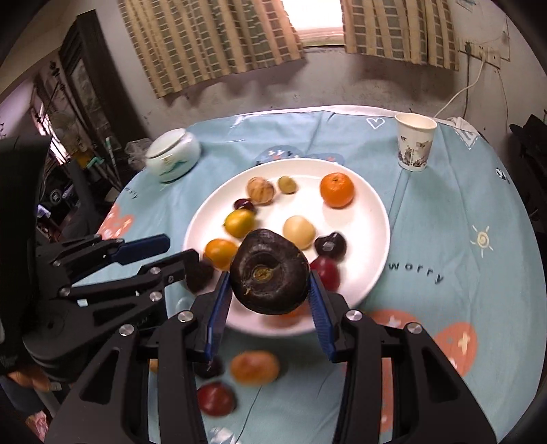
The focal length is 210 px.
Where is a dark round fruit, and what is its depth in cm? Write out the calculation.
Location: (333, 245)
Edge pixels: (317, 253), (346, 243)
Size in pixels = √((346 − 317)² + (253 − 243)²) = 31 px
Actual size ≈ 3.2 cm
Depth = focal length × actual size ÷ size in pixels = 210 × 3.2 ÷ 31 = 21.7 cm
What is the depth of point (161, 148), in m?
0.393
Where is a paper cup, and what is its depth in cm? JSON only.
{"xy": [416, 130], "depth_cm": 22.5}
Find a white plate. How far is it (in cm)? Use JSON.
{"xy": [363, 224], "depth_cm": 23.7}
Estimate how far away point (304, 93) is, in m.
0.848
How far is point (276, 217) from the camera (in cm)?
28.8
